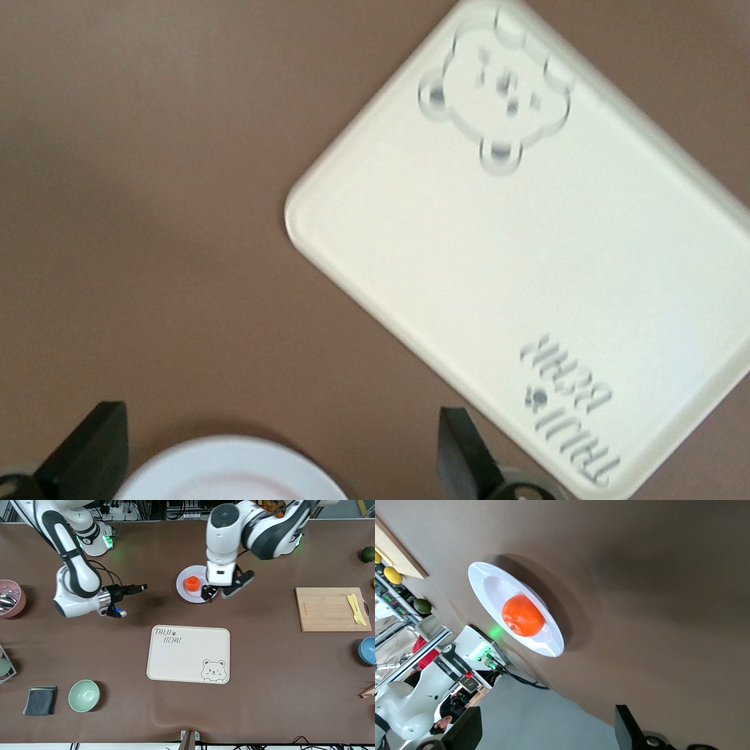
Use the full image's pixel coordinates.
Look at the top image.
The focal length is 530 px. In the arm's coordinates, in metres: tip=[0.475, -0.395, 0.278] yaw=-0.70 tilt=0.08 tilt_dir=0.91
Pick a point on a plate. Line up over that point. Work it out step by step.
Plate: at (169, 495)
Where the gripper would land: (307, 306)
Offset right in the image ≈ -0.117 m
Offset up in the image ≈ -0.155 m
Image right, in the arm's axes = (cos(yaw), sin(yaw)) = (cos(-0.70), sin(-0.70)) = (0.765, -0.644)
Image up, in the arm's axes = (-sin(yaw), cos(yaw)) = (0.644, 0.765)
Move = offset right × image right + offset up × image up = -0.117 × (0.765, -0.644) + (-0.155) × (0.644, 0.765) = (-0.189, -0.043) m
Goal = tip + move = (0.475, -0.395) + (-0.189, -0.043) = (0.286, -0.438) m
Distance to move = √((-0.189)² + (-0.043)²) = 0.194 m
Lined up to begin with (within 0.02 m)? 0.194 ≥ 0.02, so no
